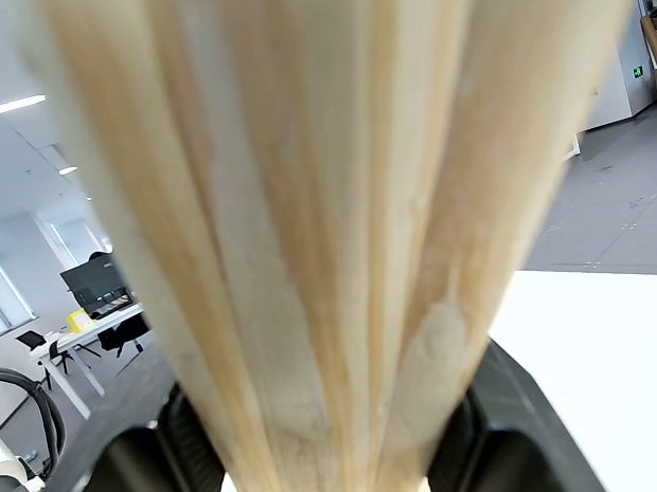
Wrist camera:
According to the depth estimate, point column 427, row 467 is 6.2 cm from the camera.
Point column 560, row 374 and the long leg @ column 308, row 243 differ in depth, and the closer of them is the long leg @ column 308, row 243.
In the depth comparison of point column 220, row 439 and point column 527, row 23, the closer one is point column 527, row 23.
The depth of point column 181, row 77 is 4.1 cm.
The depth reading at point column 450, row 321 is 5.1 cm.
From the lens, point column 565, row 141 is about 4.5 cm away.
